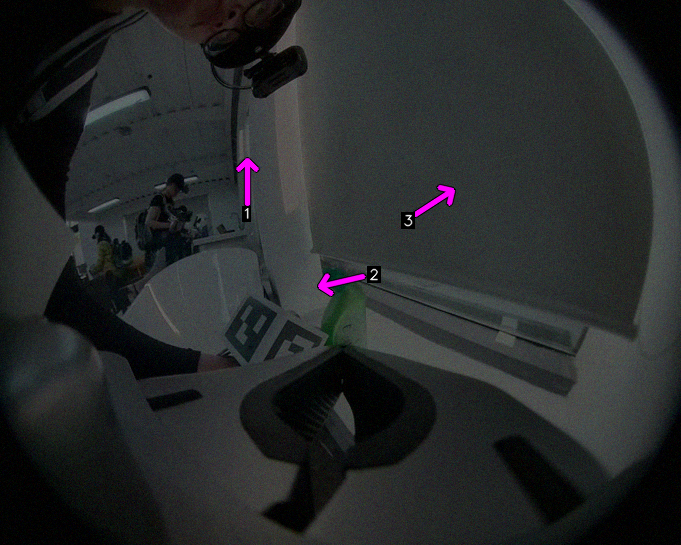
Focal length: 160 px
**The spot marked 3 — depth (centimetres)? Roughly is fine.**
17

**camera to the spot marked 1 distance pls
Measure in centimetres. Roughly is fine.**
162

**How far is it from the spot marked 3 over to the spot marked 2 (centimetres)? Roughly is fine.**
59

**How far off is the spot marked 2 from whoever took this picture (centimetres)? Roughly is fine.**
68

